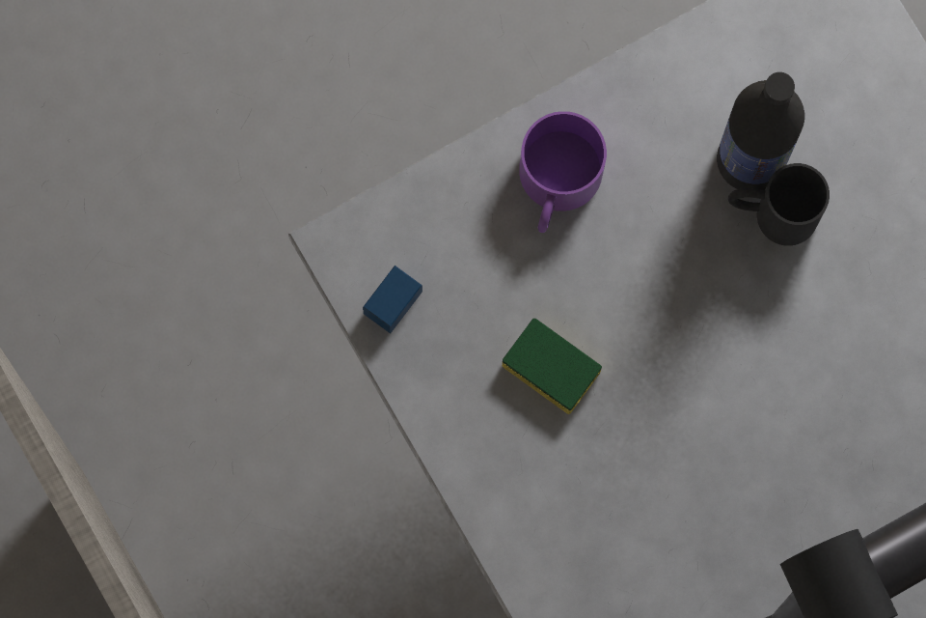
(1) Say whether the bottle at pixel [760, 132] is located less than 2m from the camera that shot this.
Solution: no
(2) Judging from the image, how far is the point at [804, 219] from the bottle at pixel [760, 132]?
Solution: The real-world distance between the point at [804, 219] and the bottle at pixel [760, 132] is approximately 0.2m.
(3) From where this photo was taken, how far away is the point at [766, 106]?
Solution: The camera sees the point at [766, 106] at a depth of 3.4m.
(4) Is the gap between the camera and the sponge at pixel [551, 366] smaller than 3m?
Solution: no
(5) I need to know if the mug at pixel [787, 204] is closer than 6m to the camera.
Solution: yes
